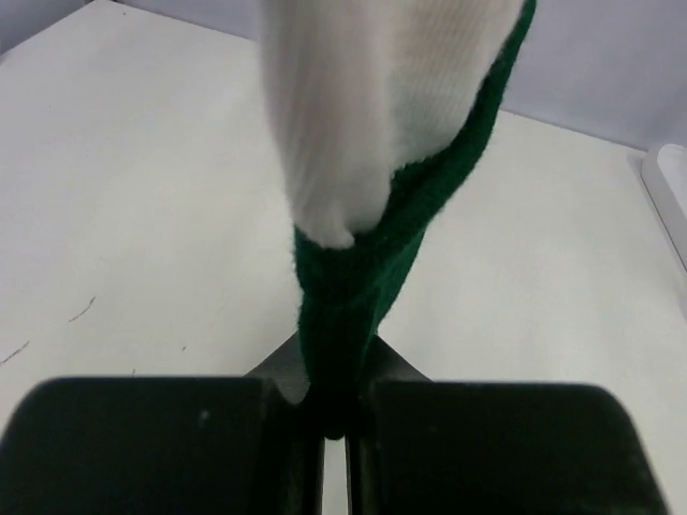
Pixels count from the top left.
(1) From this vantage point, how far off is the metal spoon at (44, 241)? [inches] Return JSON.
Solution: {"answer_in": null}
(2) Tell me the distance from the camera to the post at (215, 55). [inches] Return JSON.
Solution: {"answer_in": null}
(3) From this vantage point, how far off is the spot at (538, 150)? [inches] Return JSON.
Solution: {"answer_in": 15.5}
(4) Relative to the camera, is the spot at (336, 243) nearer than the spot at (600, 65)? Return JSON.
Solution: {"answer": true}
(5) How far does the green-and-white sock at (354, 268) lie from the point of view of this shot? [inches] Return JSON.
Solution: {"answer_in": 2.5}
